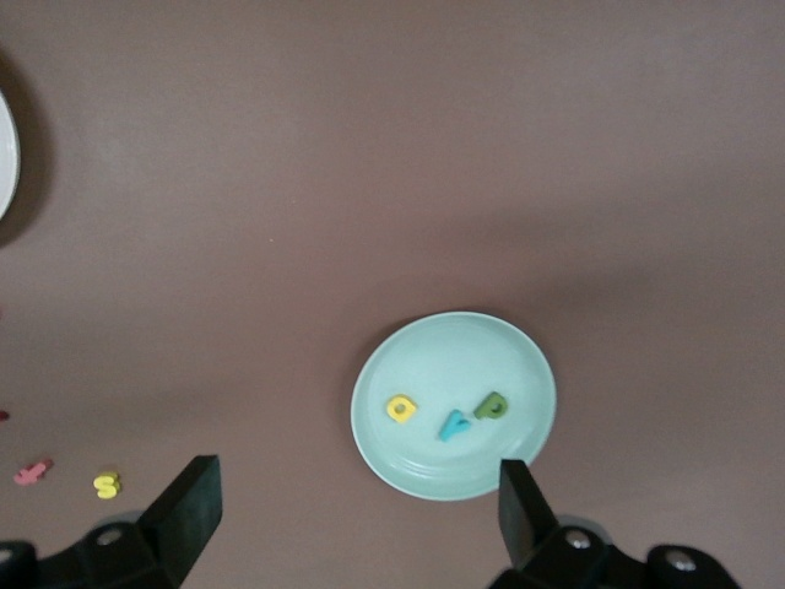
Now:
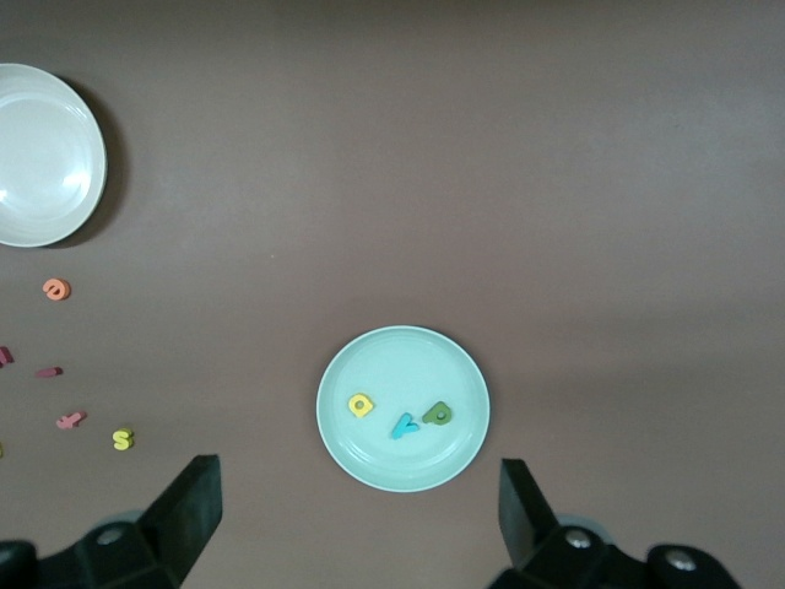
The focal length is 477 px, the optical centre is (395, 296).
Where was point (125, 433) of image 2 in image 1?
[109, 478]
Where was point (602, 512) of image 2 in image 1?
[673, 485]
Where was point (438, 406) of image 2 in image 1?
[491, 398]
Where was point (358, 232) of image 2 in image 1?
[380, 198]
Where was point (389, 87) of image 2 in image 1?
out of view
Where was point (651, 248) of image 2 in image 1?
[732, 187]
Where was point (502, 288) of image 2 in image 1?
[560, 252]
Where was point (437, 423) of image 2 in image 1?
[491, 417]
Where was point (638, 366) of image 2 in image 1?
[713, 325]
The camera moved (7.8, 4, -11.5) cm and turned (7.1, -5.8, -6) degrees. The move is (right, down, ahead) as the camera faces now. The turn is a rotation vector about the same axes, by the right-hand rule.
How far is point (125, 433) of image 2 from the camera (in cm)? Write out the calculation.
In image 1: (109, 478)
Lens distortion: small
Corrected for the turn = (109, 478) rotated by (-7.1, 5.8, 6) degrees = (139, 508)
Disparity in y = 508 − 433 = 75 px
Pixels from centre = 508 − 296 = 212 px
Depth = (focal length × move down − pixels from centre × move ahead) ÷ disparity = (477 × 4 − 212 × (-11.5)) ÷ 75 = (1908 − (-2438)) ÷ 75 = 4346 ÷ 75 = 57.9 cm
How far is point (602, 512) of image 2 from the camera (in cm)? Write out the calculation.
In image 1: (673, 485)
Lens distortion: small
Corrected for the turn = (673, 485) rotated by (-7.1, 5.8, 6) degrees = (736, 609)
Disparity in x = 736 − 602 = 134 px
Pixels from centre = 736 − 395 = 341 px
Depth = (focal length × move right − pixels from centre × move ahead) ÷ disparity = (477 × 7.8 − 341 × (-11.5)) ÷ 134 = (3720.6 − (-3921.5)) ÷ 134 = 7642.1 ÷ 134 = 57.0 cm
